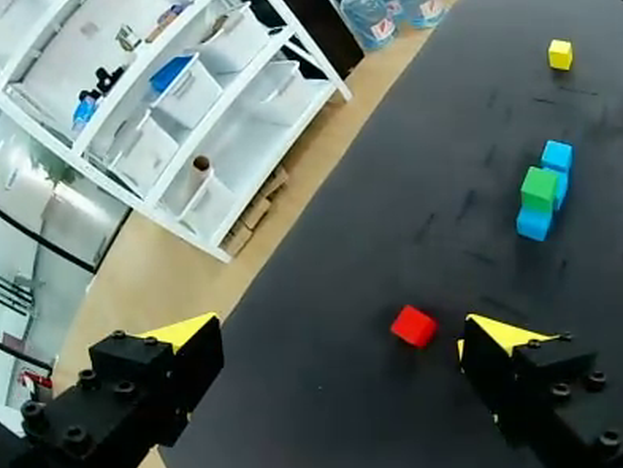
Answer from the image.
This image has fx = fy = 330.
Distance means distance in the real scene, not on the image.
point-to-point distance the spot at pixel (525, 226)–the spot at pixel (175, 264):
196 centimetres.
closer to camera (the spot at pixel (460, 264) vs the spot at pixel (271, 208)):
The spot at pixel (460, 264).
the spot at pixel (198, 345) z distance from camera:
10 centimetres.
